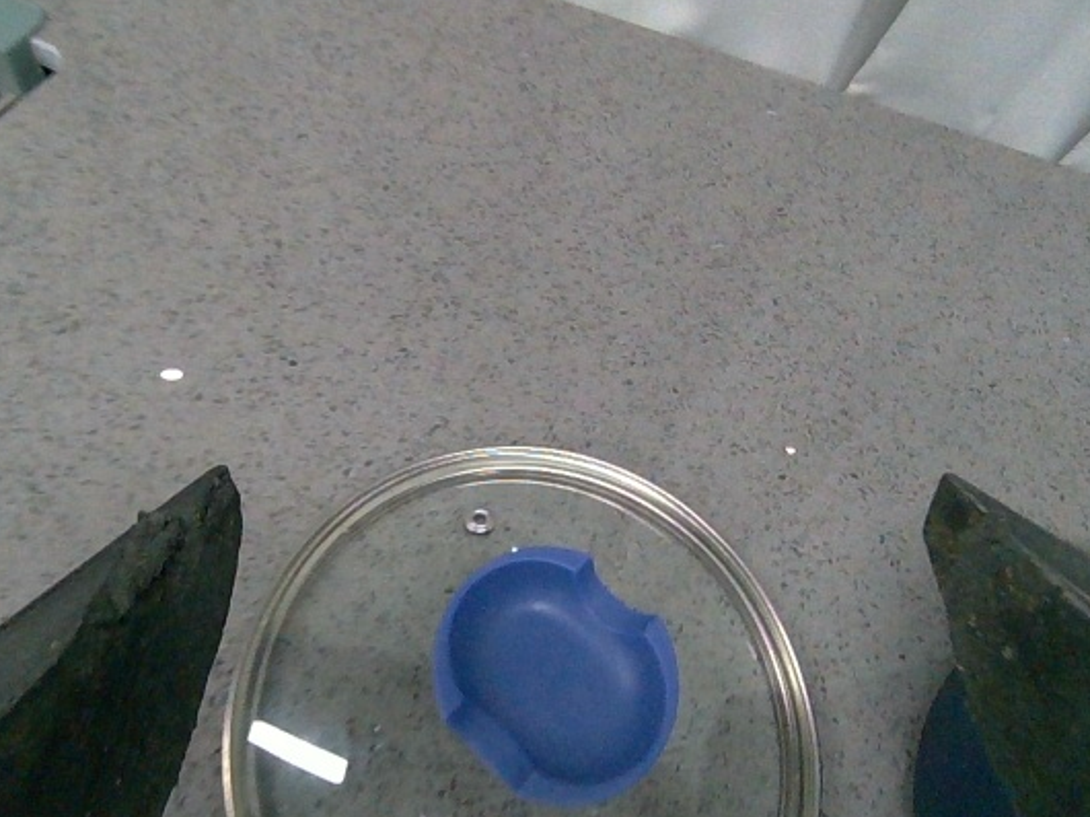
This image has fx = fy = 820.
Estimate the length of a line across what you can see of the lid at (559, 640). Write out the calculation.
Actual size ≈ 16.4 cm
Edges: (253, 640), (786, 640)
Size in the image = 786 - 253 = 533 px
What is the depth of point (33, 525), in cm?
25.2
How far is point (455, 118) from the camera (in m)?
0.401
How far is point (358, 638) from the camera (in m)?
0.244
